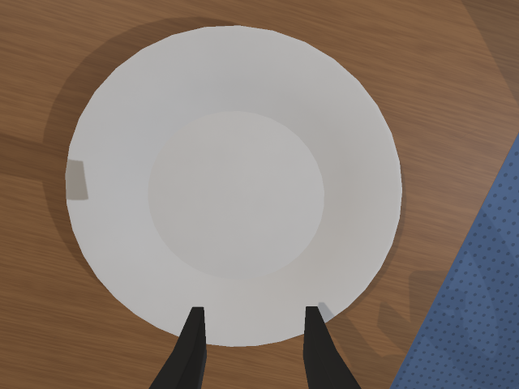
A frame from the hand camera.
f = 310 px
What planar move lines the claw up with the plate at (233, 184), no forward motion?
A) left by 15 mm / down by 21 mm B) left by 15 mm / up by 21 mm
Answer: B) left by 15 mm / up by 21 mm
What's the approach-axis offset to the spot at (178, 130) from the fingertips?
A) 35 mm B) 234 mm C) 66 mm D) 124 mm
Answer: D) 124 mm
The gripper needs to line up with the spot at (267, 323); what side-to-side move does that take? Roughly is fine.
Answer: right by 9 mm
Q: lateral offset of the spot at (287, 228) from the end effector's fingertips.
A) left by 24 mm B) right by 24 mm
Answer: B) right by 24 mm
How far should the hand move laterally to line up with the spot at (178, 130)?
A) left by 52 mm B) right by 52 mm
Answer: A) left by 52 mm
